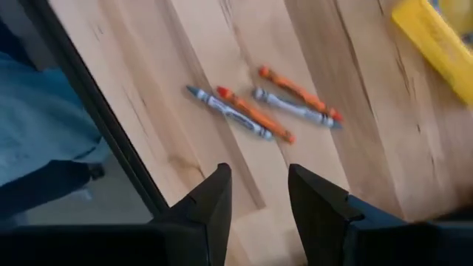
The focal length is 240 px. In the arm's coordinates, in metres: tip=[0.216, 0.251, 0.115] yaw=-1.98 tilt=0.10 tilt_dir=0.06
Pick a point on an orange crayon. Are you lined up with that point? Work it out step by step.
Orange crayon: pixel (261, 119)
Where the gripper would land: (258, 119)
Offset right in the image ≈ 0.003 m
Offset up in the image ≈ 0.001 m
Image right, in the arm's axes = (cos(yaw), sin(yaw)) = (cos(-1.98), sin(-1.98)) = (-0.398, -0.917)
Image up, in the arm's axes = (-sin(yaw), cos(yaw)) = (0.917, -0.398)
Move = offset right × image right + offset up × image up = 0.003 × (-0.398, -0.917) + 0.001 × (0.917, -0.398) = (0.000, -0.003) m
Goal = tip + move = (0.216, 0.251) + (0.000, -0.003) = (0.216, 0.248) m
Distance to move = √(0.000² + (-0.003)²) = 0.003 m
Lined up (within 0.02 m)? 0.003 < 0.02, so yes
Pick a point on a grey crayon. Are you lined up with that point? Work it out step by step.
Grey crayon: pixel (214, 103)
Where the gripper would land: (258, 119)
Offset right in the image ≈ -0.041 m
Offset up in the image ≈ 0.016 m
Image right, in the arm's axes = (cos(yaw), sin(yaw)) = (cos(-1.98), sin(-1.98)) = (-0.398, -0.917)
Image up, in the arm's axes = (-sin(yaw), cos(yaw)) = (0.917, -0.398)
Move = offset right × image right + offset up × image up = -0.041 × (-0.398, -0.917) + 0.016 × (0.917, -0.398) = (0.031, 0.031) m
Goal = tip + move = (0.216, 0.251) + (0.031, 0.031) = (0.247, 0.282) m
Distance to move = √(0.031² + 0.031²) = 0.044 m
Lined up (within 0.02 m)? 0.044 ≥ 0.02, so no
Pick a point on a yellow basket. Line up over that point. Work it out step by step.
Yellow basket: pixel (446, 51)
Where the gripper would land: (258, 119)
Offset right in the image ≈ 0.137 m
Offset up in the image ≈ 0.061 m
Image right, in the arm's axes = (cos(yaw), sin(yaw)) = (cos(-1.98), sin(-1.98)) = (-0.398, -0.917)
Image up, in the arm's axes = (-sin(yaw), cos(yaw)) = (0.917, -0.398)
Move = offset right × image right + offset up × image up = 0.137 × (-0.398, -0.917) + 0.061 × (0.917, -0.398) = (0.001, -0.150) m
Goal = tip + move = (0.216, 0.251) + (0.001, -0.150) = (0.217, 0.101) m
Distance to move = √(0.001² + (-0.150)²) = 0.150 m
Lined up already (within 0.02 m)? 0.150 ≥ 0.02, so no
